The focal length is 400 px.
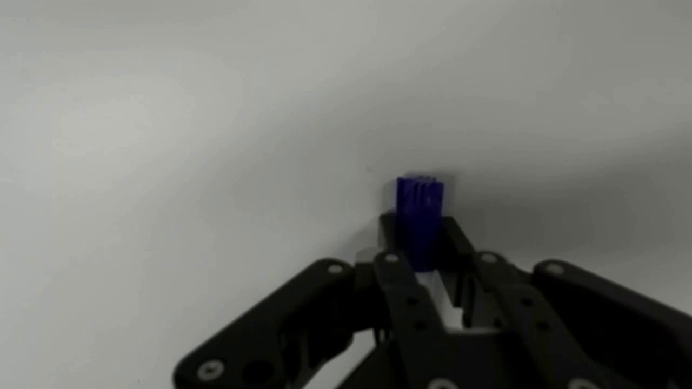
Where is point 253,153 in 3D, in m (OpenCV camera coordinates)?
(-0.041, -0.018, 0.171)

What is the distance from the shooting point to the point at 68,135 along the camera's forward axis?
174 millimetres

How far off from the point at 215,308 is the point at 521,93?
170mm

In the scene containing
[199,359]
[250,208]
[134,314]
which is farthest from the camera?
[134,314]

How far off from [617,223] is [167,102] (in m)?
0.199

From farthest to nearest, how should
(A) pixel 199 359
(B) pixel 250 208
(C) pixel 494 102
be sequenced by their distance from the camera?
(B) pixel 250 208
(C) pixel 494 102
(A) pixel 199 359

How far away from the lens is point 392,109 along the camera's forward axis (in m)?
0.162

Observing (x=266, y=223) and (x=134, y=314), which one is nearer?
(x=266, y=223)

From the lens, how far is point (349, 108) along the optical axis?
0.163 meters

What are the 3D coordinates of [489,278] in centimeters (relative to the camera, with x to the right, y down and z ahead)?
(4.1, 2.4, 11.6)

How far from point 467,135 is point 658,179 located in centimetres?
8.1

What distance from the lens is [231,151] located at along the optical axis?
17.1 cm

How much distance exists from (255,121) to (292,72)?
1.01 inches

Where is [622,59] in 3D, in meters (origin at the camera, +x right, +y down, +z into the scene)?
(0.104, -0.052, 0.151)

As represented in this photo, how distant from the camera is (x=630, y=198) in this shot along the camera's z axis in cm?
16.7

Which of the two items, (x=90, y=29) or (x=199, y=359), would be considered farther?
(x=90, y=29)

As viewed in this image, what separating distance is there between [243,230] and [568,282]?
0.131 meters

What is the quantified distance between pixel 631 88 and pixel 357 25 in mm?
109

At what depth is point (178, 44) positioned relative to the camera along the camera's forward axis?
159mm

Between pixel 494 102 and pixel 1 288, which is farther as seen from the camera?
pixel 1 288

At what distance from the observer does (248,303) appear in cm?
19.5

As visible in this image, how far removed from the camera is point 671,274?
0.581ft

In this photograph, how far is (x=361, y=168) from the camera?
17.0 cm
